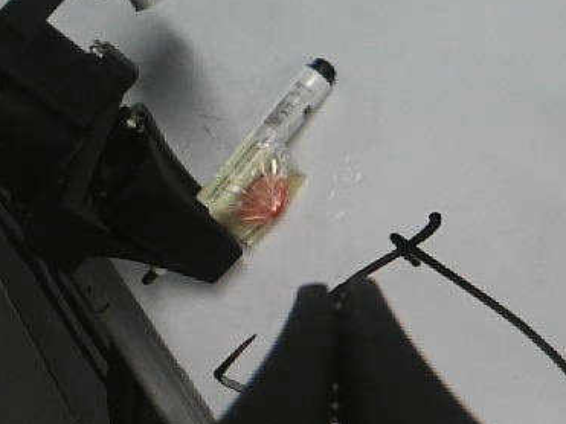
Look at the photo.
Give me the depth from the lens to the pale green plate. I can't answer that: there isn't a pale green plate in the photo.
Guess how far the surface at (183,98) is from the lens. 396 mm
